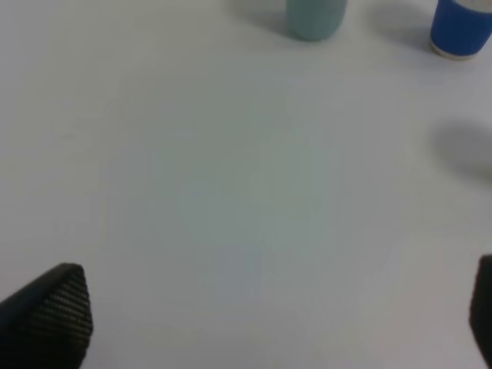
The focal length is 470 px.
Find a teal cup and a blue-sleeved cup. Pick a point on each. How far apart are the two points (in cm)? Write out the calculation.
Teal cup: pixel (313, 19), depth ≈ 44.1 cm
Blue-sleeved cup: pixel (462, 26), depth ≈ 41.0 cm
Offset across the image ≈ 12.6 cm
Depth offset = 44.1 - 41.0 = 3.1 cm
Straight-line distance = sqrt(offset across the image^2 + depth offset^2) = sqrt(12.6^2 + 3.1^2) = 13.0 cm
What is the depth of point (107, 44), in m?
0.472
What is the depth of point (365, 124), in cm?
40.2
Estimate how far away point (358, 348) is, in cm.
28.0
